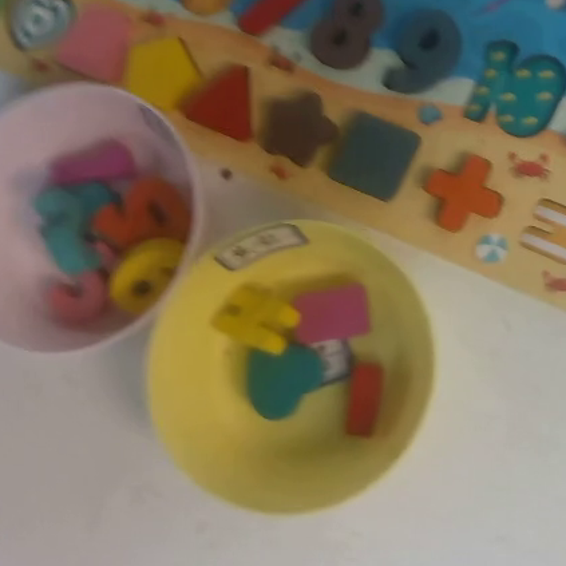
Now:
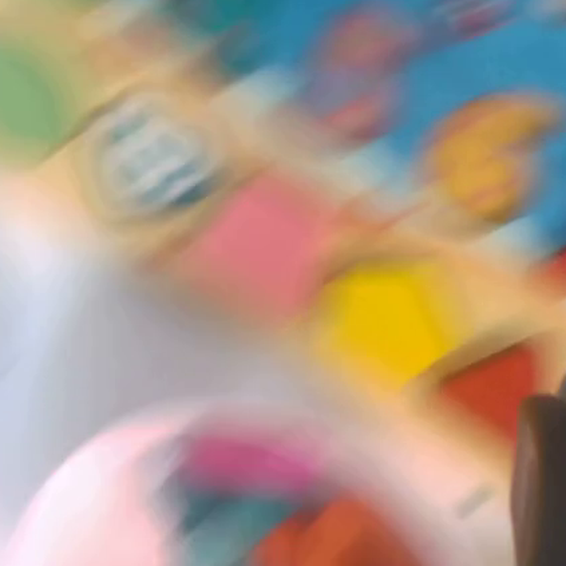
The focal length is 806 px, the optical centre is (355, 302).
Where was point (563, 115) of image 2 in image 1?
out of view
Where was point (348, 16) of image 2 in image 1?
out of view
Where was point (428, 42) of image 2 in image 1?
out of view
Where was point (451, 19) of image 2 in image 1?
out of view
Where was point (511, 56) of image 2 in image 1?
out of view
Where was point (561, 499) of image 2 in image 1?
on the gripper
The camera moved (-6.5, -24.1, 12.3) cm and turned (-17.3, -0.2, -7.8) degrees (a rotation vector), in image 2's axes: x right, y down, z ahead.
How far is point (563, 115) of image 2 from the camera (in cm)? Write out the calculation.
Same point in image 1: out of view, so can't triangulate
Estimated depth ≈ 20.1 cm
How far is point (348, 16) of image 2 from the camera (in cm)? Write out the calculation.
Same point in image 1: out of view, so can't triangulate
Estimated depth ≈ 20.9 cm
